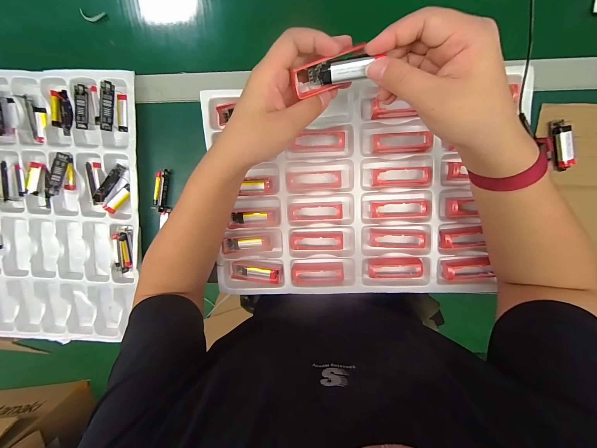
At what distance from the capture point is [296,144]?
372 mm

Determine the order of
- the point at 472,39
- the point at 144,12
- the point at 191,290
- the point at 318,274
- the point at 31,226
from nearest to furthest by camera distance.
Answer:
the point at 472,39
the point at 191,290
the point at 318,274
the point at 31,226
the point at 144,12

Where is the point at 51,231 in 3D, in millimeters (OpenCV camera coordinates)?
(-433, 14, 444)

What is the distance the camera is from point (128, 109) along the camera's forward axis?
38.8 centimetres

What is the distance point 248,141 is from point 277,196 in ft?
0.497

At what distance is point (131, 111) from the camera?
38.8 cm

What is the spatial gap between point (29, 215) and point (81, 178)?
111mm

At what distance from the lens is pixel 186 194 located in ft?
0.949

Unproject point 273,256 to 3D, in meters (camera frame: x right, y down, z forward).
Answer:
(-0.040, 0.052, 0.404)

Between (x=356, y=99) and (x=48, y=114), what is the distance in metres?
0.494

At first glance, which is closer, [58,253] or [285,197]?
[285,197]

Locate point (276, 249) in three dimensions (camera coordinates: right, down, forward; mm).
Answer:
(-34, 40, 399)

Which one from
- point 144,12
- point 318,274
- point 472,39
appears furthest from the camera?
point 144,12

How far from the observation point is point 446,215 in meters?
0.384

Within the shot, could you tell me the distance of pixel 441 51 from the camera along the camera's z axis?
0.201 m

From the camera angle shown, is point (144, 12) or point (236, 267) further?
point (144, 12)

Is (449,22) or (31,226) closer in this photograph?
(449,22)

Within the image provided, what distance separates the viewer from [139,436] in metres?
0.200

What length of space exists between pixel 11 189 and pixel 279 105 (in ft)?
1.710

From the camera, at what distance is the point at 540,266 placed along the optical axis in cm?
28.4

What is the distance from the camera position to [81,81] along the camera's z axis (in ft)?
1.296

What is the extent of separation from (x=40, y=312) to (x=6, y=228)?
6.52 inches

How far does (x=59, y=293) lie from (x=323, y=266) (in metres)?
0.477
